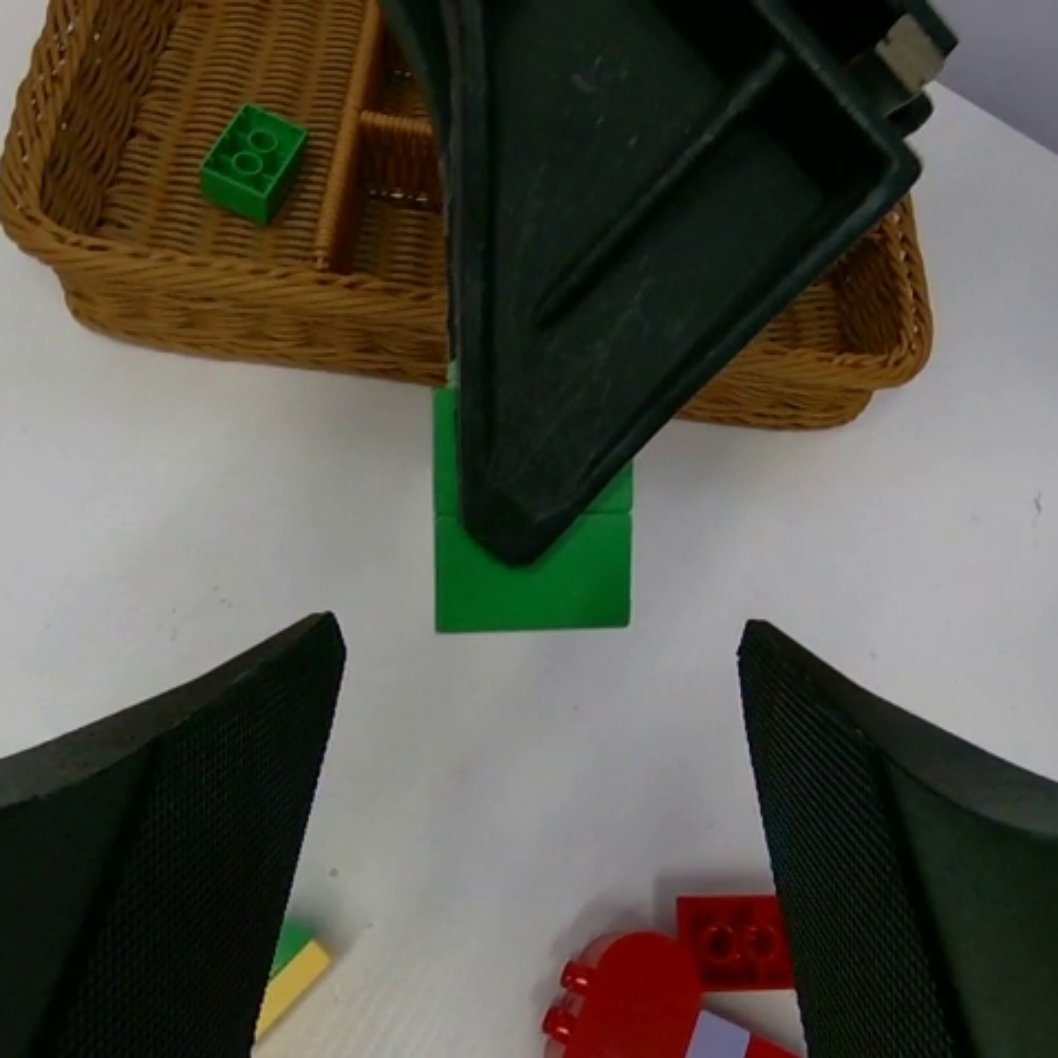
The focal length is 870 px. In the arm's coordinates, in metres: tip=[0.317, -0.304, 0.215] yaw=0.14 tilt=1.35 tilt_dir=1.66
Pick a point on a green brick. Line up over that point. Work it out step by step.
Green brick: at (576, 585)
Spot straight below the gripper: (535, 637)
Gap right in the picture ≈ 0.003 m
Gap up in the picture ≈ 0.003 m
Picture right, in the arm's axes = (cos(yaw), sin(yaw)) = (cos(0.14), sin(0.14)) = (0.990, 0.140)
Picture up, in the arm's axes = (-sin(yaw), cos(yaw)) = (-0.140, 0.990)
Move = gap right × picture right + gap up × picture up = 0.003 × (0.990, 0.140) + 0.003 × (-0.140, 0.990) = (0.003, 0.003) m
New position = tip + move = (0.317, -0.304) + (0.003, 0.003) = (0.320, -0.301) m
Length of the move = √(0.003² + 0.003²) = 0.004 m
Lined up already (within 0.02 m)? 0.004 < 0.02, so yes
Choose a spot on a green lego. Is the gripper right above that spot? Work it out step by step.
Green lego: at (252, 164)
Spot straight below the gripper: (535, 637)
Gap right in the picture ≈ -0.116 m
Gap up in the picture ≈ 0.276 m
Picture right, in the arm's axes = (cos(yaw), sin(yaw)) = (cos(0.14), sin(0.14)) = (0.990, 0.140)
Picture up, in the arm's axes = (-sin(yaw), cos(yaw)) = (-0.140, 0.990)
Move = gap right × picture right + gap up × picture up = -0.116 × (0.990, 0.140) + 0.276 × (-0.140, 0.990) = (-0.153, 0.257) m
New position = tip + move = (0.317, -0.304) + (-0.153, 0.257) = (0.164, -0.047) m
Length of the move = √((-0.153)² + 0.257²) = 0.299 m
Lined up (within 0.02 m)? 0.299 ≥ 0.02, so no
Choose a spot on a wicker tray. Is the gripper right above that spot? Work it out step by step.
Wicker tray: at (135, 82)
Spot straight below the gripper: (535, 637)
Gap right in the picture ≈ -0.179 m
Gap up in the picture ≈ 0.323 m
Picture right, in the arm's axes = (cos(yaw), sin(yaw)) = (cos(0.14), sin(0.14)) = (0.990, 0.140)
Picture up, in the arm's axes = (-sin(yaw), cos(yaw)) = (-0.140, 0.990)
Move = gap right × picture right + gap up × picture up = -0.179 × (0.990, 0.140) + 0.323 × (-0.140, 0.990) = (-0.222, 0.295) m
New position = tip + move = (0.317, -0.304) + (-0.222, 0.295) = (0.095, -0.009) m
Length of the move = √((-0.222)² + 0.295²) = 0.369 m
Lined up (within 0.02 m)? 0.369 ≥ 0.02, so no
